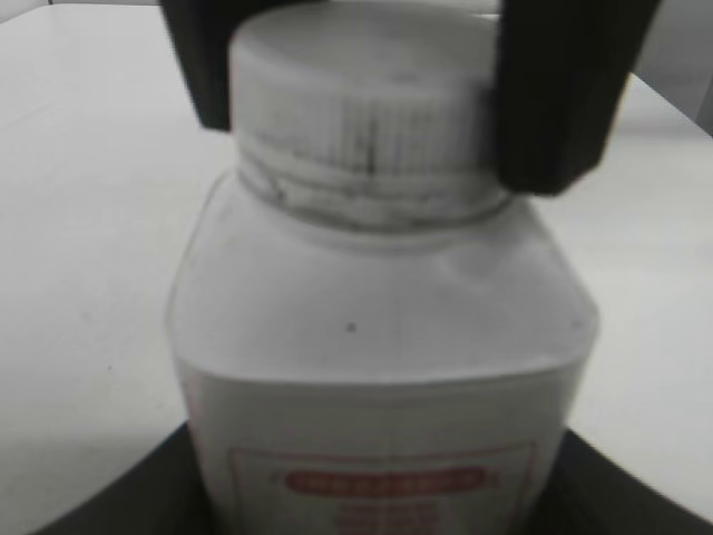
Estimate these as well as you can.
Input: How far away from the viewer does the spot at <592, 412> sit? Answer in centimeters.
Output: 17.5
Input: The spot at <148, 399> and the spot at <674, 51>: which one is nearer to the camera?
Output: spot at <148, 399>
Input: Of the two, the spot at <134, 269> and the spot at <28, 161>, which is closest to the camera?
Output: spot at <134, 269>
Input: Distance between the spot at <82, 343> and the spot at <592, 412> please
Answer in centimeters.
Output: 17.2
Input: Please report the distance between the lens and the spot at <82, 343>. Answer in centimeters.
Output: 19.3
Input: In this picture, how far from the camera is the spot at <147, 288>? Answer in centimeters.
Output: 22.1
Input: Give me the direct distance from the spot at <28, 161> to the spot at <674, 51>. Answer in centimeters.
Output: 66.1
